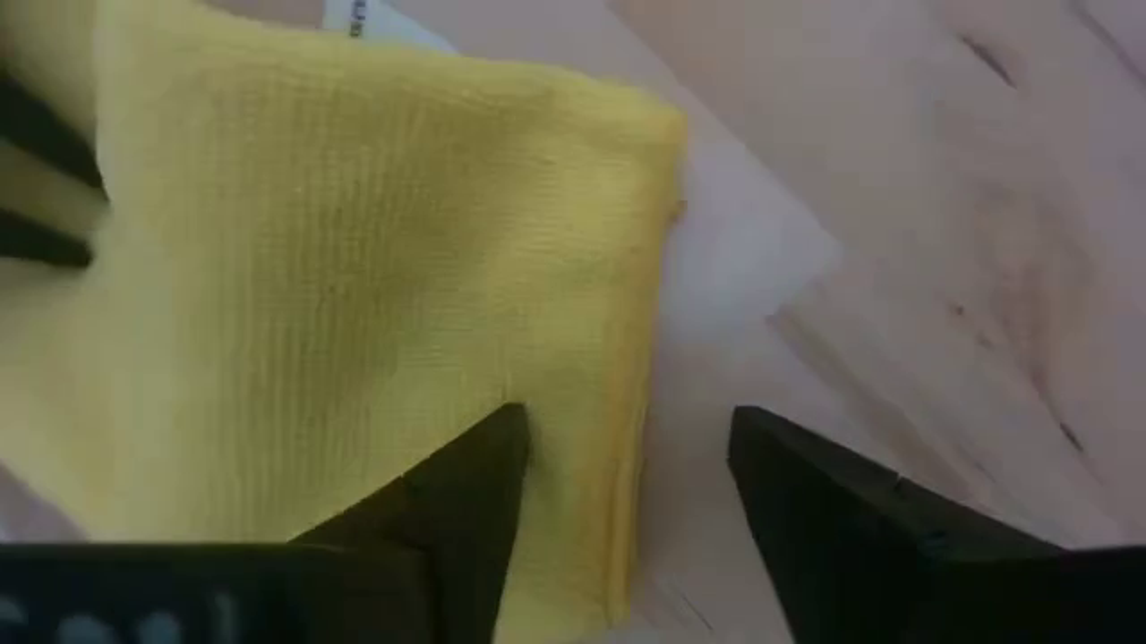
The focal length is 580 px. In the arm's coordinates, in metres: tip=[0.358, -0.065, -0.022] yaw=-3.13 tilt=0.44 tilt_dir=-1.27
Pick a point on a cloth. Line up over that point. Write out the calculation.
Cloth: at (380, 222)
Where the gripper would land: (632, 424)
Error right in the picture ~ -0.046 m
Error up in the picture ~ 0.038 m
Picture right, in the arm's axes = (cos(yaw), sin(yaw)) = (cos(-3.13), sin(-3.13)) = (-1.000, -0.012)
Picture up, in the arm's axes = (-sin(yaw), cos(yaw)) = (0.012, -1.000)
Move = error right * picture right + error up * picture up = -0.046 * (-1.000, -0.012) + 0.038 * (0.012, -1.000) = (0.046, -0.037) m
New position = tip + move = (0.358, -0.065) + (0.046, -0.037) = (0.404, -0.102) m
Distance to move = sqrt(0.046**2 + (-0.037)**2) = 0.059 m
Lined up before moving (within 0.02 m)? 0.059 >= 0.02, so no
